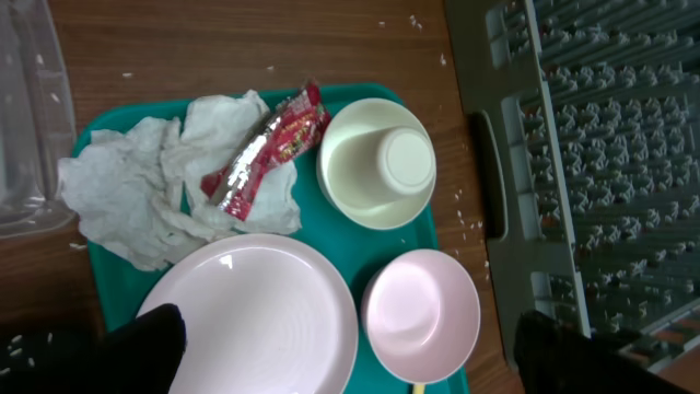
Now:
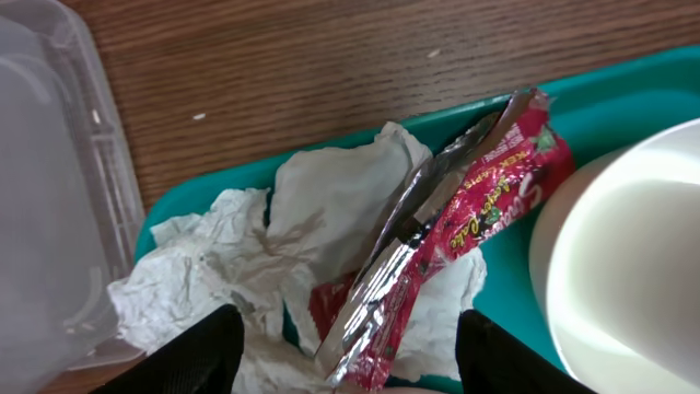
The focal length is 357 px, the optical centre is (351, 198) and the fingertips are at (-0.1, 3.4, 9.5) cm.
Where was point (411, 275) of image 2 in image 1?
[261, 164]
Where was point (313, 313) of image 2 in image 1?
[203, 189]
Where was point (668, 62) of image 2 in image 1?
[365, 88]
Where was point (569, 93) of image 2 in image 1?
[327, 94]
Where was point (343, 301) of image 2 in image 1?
[224, 175]
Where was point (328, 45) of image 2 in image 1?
[215, 52]
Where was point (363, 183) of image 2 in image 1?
[236, 118]
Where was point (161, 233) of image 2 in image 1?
[96, 137]
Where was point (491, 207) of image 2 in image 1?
[298, 139]
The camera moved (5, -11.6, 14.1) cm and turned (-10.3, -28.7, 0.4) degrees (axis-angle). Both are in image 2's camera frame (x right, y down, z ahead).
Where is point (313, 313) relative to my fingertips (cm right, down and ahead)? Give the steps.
Match in image 1: (203, 189)
Lens distortion: small
Without the rotation = (203, 189) rotated by (10.3, 28.7, -0.4) degrees = (389, 126)
Disparity in y = 126 - 313 = -187 px
Pixels from centre = 126 - 198 = -72 px
Depth = (focal length × move down - pixels from centre × move ahead) / disparity = (357 × (-11.6) - (-72) × 14.1) / (-187) = (-4141.2 - (-1015.2)) / (-187) = -3126 / (-187) = 16.7 cm
Right of the camera = (x - centre x) × depth / focal length = (313 - 351) × 16.7 / 357 = -1.8 cm
Down from the camera = (y - centre y) × depth / focal length = (313 - 198) × 16.7 / 357 = 5.4 cm
From the fingertips = (right, down, depth) - fingertips = (-1.8, 5.4, 16.7) - (-0.1, 3.4, 9.5) = (-1.7, 2.0, 7.2) cm
Between the fingers? no
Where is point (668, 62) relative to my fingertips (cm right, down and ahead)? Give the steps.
Match in image 1: (365, 88)
Lens distortion: small
Without the rotation = (365, 88) rotated by (10.3, 28.7, -0.4) degrees = (575, -16)
Disparity in x = 575 - 668 = -93 px
Pixels from centre = 575 - 351 = 224 px
Depth = (focal length × move right - pixels from centre × move ahead) / disparity = (357 × 5 - 224 × 14.1) / (-93) = (1785 - 3158.4) / (-93) = -1373.4 / (-93) = 14.8 cm
Right of the camera ≈ 13.3 cm
Down from the camera ≈ -5.7 cm
From the fingertips = (right, down, depth) - fingertips = (13.3, -5.7, 14.8) - (-0.1, 3.4, 9.5) = (13.4, -9.1, 5.3) cm
Between the fingers? no
